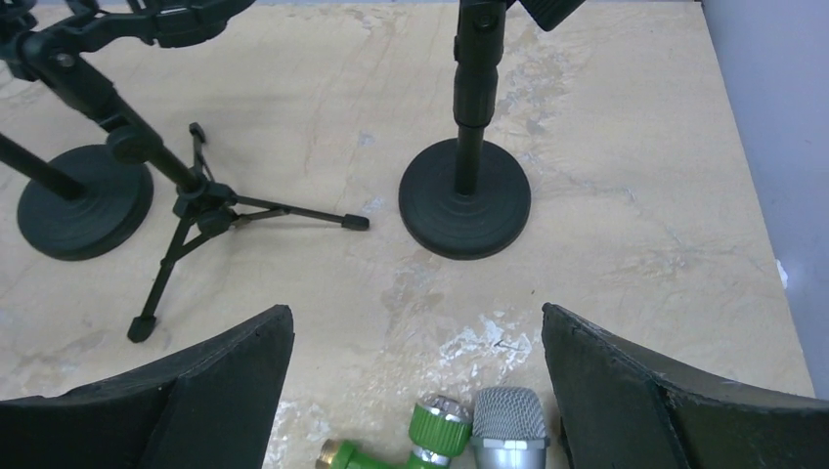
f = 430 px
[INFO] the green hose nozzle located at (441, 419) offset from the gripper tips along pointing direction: 1.7cm
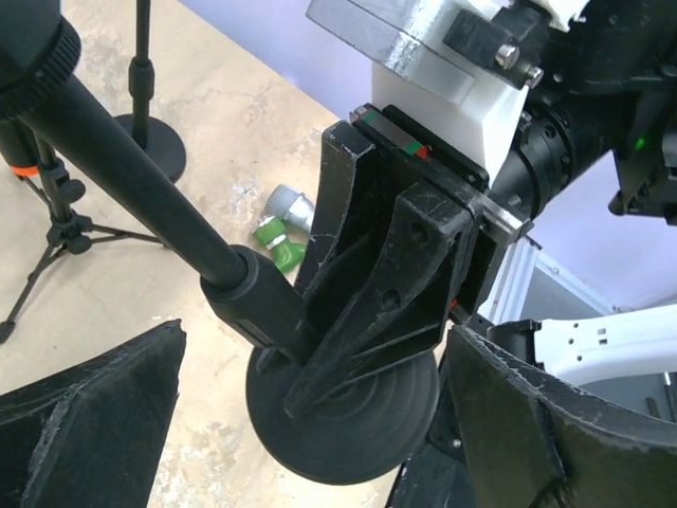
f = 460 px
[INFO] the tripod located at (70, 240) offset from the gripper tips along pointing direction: 22.2cm
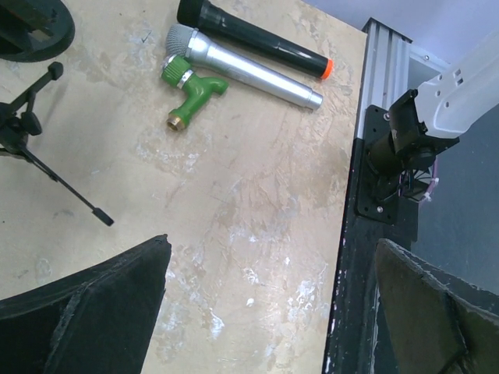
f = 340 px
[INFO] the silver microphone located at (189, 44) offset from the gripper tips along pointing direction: 35.3cm
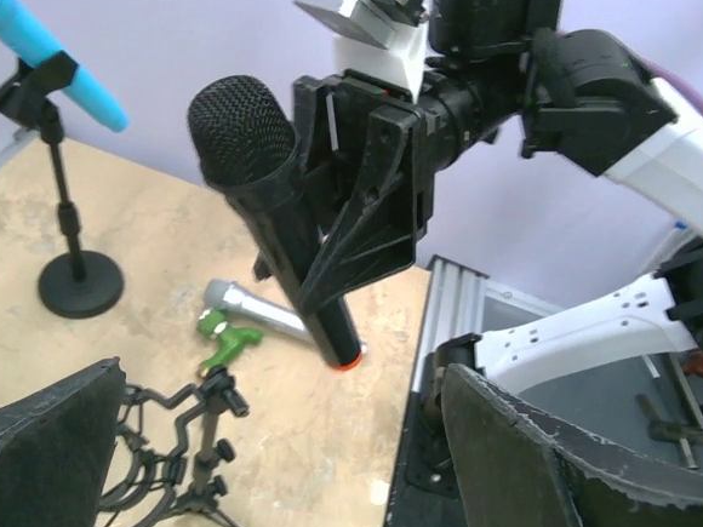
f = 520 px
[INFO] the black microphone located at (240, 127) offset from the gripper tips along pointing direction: 11.8cm
